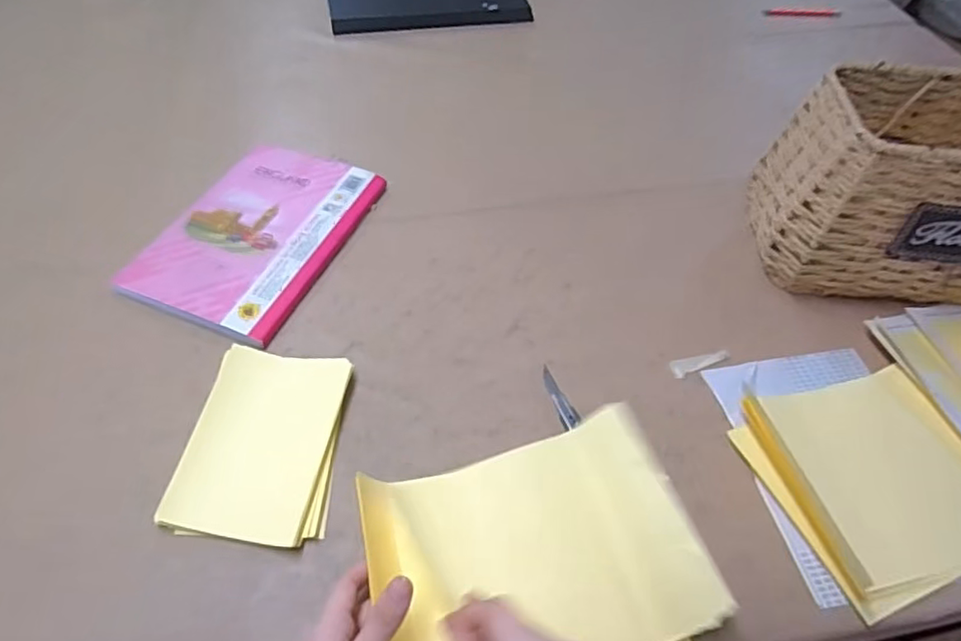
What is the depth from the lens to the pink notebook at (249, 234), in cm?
64.9
